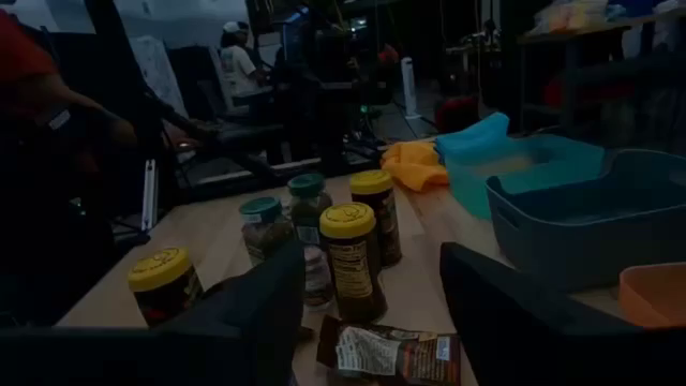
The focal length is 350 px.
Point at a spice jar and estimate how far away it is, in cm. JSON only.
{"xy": [346, 220], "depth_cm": 29.9}
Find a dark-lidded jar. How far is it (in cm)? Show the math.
Pixel: (268, 229)
Opposite edges: (244, 236), (286, 219)
Size in the image = √((286 - 244)² + (236 - 219)²) = 45 px
Actual size ≈ 4.9 cm
Depth = focal length × actual size / size in the image = 350 × 4.9 / 45 = 38.1 cm
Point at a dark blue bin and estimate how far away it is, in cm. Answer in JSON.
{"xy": [582, 229], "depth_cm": 28.7}
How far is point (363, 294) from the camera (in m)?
0.320
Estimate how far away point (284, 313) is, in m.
0.080
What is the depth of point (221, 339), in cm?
5.0
